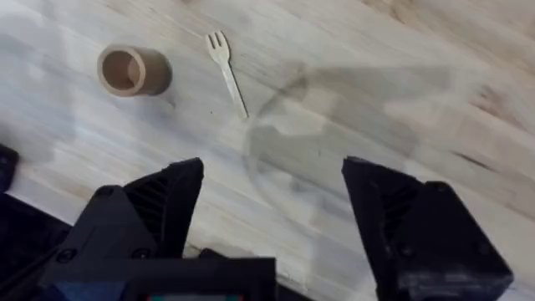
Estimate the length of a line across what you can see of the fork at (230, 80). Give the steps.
Real span ≈ 11.2 cm
Edges: (212, 32), (244, 118)
Span in pixels = √((244 - 212)² + (118 - 32)²) = 92 px
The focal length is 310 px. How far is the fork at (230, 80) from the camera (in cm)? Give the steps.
Depth = focal length × real span / span in pixels = 310 × 11.2 / 92 = 37.7 cm
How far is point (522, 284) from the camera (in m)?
0.415
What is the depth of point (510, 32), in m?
0.350
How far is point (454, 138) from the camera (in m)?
0.380
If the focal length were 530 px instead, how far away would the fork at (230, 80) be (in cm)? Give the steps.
Depth = focal length × real span / span in pixels = 530 × 11.2 / 92 = 64.5 cm
